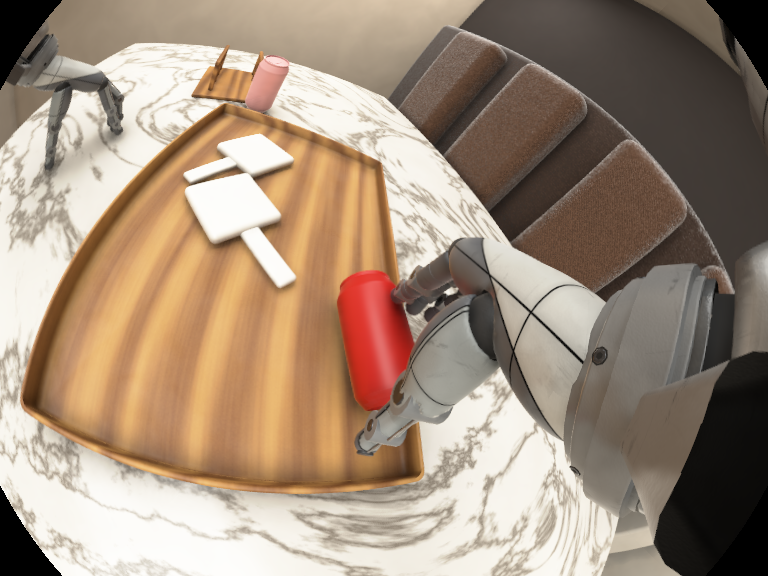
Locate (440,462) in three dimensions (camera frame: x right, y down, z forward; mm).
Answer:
(60, 184, 228)

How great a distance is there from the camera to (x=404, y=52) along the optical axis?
138.9cm

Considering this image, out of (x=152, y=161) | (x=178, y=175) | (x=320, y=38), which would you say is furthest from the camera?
(x=320, y=38)

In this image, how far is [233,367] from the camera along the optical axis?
0.176m

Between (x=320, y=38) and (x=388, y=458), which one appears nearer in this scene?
(x=388, y=458)

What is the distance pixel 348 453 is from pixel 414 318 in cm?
18.5

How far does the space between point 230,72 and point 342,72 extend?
137.0 cm

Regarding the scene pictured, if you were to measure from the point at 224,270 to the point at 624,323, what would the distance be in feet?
0.881

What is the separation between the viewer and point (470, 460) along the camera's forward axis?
24.6 centimetres

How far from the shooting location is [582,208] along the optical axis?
573 millimetres

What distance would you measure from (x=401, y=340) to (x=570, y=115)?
905 millimetres

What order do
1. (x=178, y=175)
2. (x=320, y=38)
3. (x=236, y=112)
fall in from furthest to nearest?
1. (x=320, y=38)
2. (x=236, y=112)
3. (x=178, y=175)

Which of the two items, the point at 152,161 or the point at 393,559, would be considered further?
the point at 152,161

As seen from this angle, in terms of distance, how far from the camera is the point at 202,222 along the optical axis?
0.697 ft

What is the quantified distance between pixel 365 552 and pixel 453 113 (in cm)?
132.4

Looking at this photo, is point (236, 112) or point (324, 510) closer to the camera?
point (324, 510)

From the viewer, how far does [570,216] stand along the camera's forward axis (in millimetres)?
606

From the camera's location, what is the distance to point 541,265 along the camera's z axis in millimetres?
77

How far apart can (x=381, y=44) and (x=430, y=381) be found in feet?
7.025

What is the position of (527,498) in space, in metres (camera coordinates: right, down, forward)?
(0.208, 0.305, 0.248)

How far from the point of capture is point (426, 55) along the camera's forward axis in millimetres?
1053

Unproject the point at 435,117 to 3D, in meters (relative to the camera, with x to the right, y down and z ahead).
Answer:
(0.227, -0.750, 0.961)

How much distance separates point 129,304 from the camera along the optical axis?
14.2 centimetres
